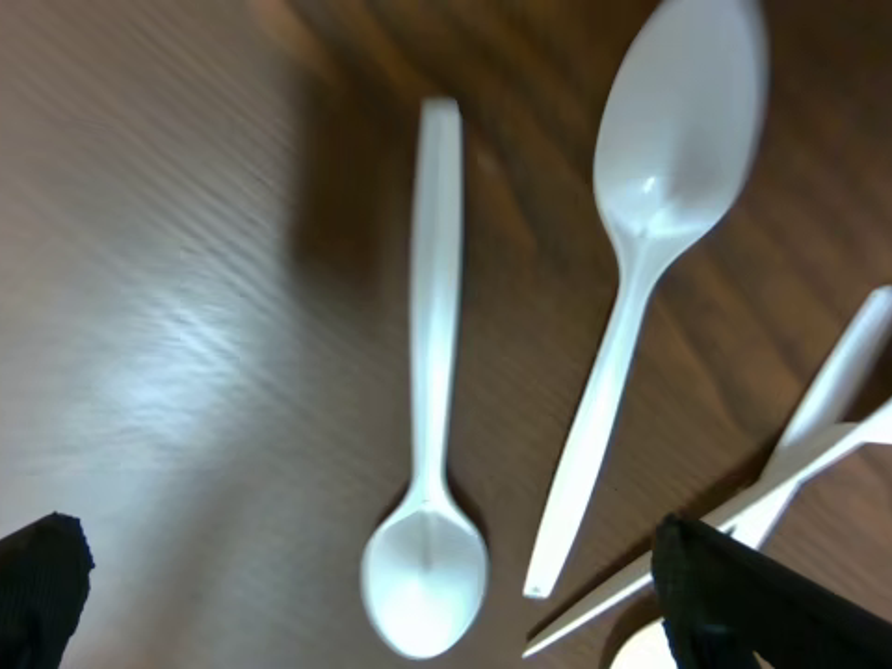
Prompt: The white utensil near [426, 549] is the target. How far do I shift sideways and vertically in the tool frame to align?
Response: right 1.9 centimeters, down 6.1 centimeters

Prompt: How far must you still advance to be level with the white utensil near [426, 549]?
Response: 6.0 centimeters

